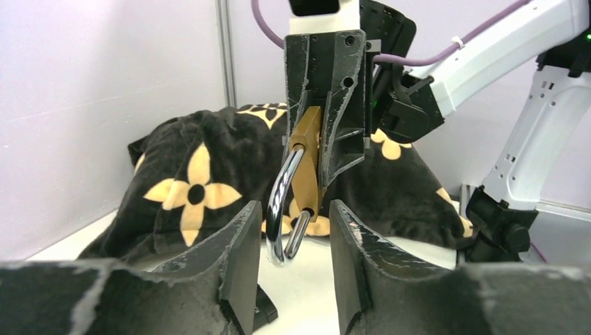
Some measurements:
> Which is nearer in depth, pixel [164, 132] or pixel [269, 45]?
pixel [164, 132]
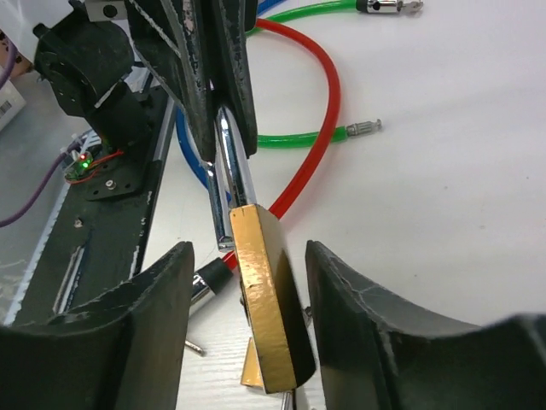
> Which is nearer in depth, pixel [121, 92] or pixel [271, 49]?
pixel [121, 92]
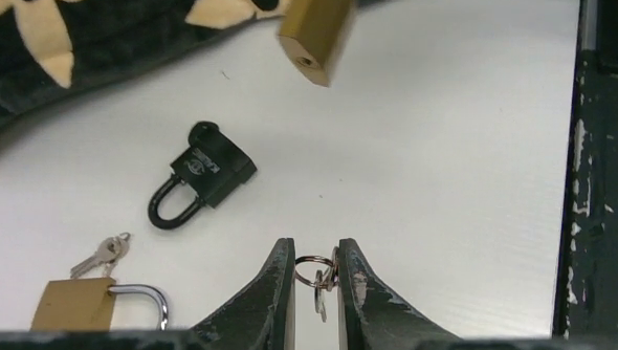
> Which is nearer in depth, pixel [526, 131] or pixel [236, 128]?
pixel [526, 131]
